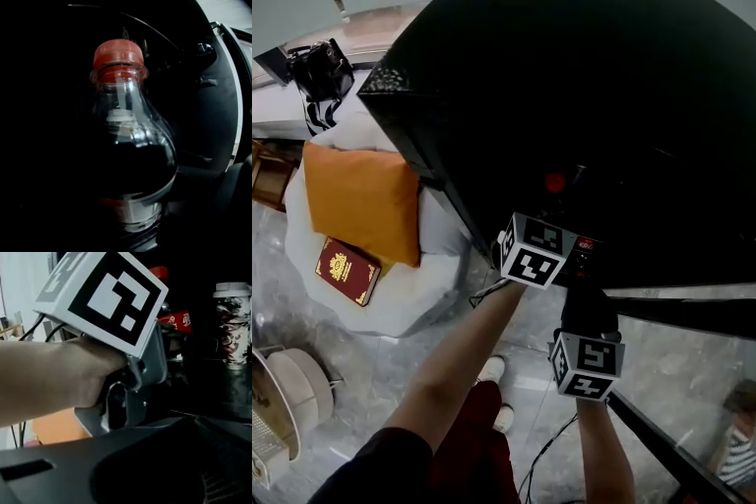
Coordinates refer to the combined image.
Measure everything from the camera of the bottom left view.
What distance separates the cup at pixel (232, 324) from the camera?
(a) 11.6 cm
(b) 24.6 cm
b
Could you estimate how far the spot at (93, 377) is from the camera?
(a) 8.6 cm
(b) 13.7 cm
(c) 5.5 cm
b
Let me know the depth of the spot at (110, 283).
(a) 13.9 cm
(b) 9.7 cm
b
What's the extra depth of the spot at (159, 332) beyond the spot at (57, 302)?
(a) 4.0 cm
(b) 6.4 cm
a
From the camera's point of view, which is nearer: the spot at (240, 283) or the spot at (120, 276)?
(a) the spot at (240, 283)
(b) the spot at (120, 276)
b
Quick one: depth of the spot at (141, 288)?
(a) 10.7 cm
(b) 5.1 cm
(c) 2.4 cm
a
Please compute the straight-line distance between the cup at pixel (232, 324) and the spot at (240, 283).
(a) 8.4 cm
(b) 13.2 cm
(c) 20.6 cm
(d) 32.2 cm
a
